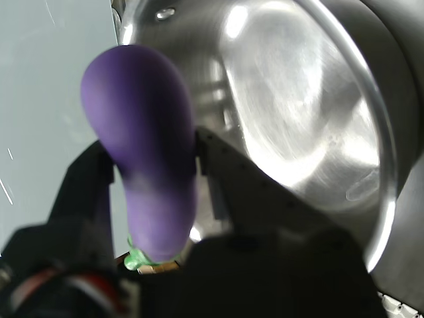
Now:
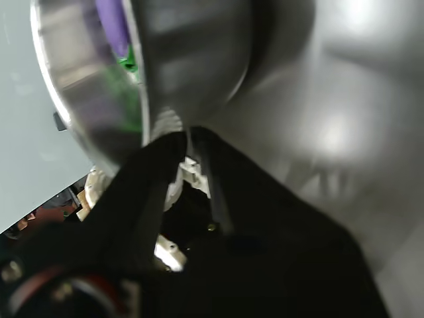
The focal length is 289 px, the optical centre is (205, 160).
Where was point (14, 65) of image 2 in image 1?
[78, 119]
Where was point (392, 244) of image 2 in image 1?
out of view
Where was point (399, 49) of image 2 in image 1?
out of view
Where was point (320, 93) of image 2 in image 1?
out of view
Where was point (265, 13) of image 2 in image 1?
[420, 130]
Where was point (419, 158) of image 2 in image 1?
out of view
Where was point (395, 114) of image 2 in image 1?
out of view
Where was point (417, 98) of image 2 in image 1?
out of view
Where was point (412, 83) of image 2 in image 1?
out of view
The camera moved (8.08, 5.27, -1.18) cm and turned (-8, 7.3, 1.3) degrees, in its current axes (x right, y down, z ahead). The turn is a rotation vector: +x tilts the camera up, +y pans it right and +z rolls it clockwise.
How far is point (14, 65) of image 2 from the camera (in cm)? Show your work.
Match in image 1: (78, 119)
Lens distortion: too large to triangulate
Estimated depth ≈ 36.6 cm
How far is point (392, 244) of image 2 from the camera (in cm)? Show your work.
Match in image 1: out of view, so can't triangulate
Estimated depth ≈ 17.3 cm
